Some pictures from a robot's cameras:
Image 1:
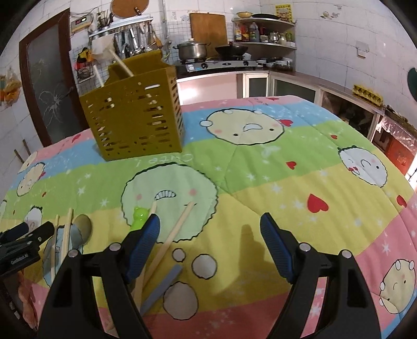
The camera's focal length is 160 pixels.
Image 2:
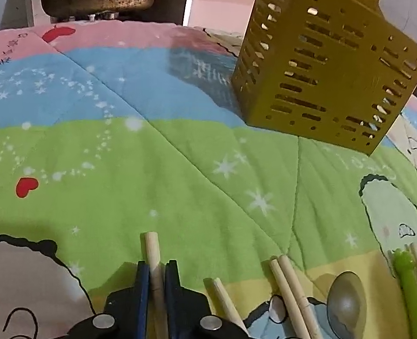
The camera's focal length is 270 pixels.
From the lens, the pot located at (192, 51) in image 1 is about 101.7 cm away.
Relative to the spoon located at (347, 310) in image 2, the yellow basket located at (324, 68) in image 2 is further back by 5.5 cm.
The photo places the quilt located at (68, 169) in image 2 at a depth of 14.6 cm.
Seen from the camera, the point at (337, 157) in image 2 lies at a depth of 22.5 cm.
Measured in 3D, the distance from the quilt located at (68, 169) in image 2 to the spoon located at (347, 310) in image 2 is 18.7 cm.
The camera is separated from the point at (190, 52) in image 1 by 102.1 cm.
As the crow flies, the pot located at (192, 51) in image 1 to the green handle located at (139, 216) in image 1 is 132.7 cm.
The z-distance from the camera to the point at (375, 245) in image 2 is 17.0 cm.
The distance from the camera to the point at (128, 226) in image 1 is 14.8 cm.
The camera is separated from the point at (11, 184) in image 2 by 12.9 cm.
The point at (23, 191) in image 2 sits 12.9 cm from the camera.
